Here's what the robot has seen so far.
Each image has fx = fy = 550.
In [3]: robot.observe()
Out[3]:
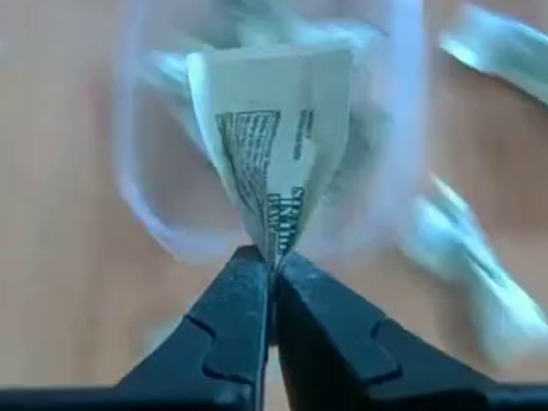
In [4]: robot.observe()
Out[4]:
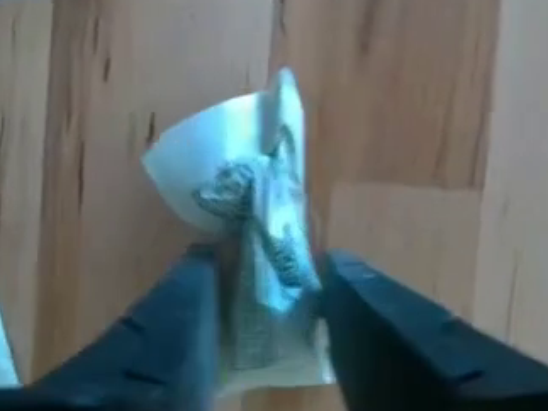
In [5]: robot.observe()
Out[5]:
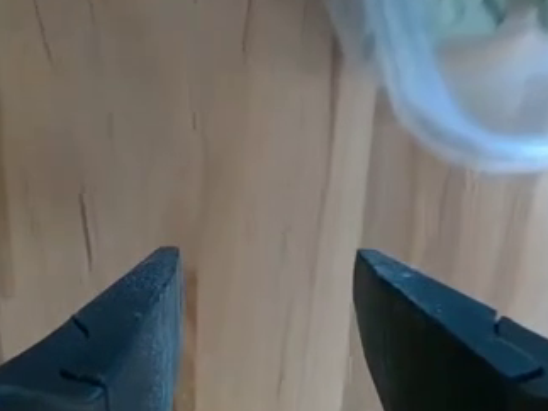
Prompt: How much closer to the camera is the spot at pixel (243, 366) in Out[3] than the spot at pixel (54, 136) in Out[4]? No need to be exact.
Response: 4 cm.

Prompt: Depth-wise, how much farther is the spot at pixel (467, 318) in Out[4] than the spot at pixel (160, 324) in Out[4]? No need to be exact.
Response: 4 cm.

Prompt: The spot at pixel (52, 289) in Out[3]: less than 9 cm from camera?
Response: No.

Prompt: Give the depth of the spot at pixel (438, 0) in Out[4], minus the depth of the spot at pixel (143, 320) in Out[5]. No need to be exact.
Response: 3 cm.

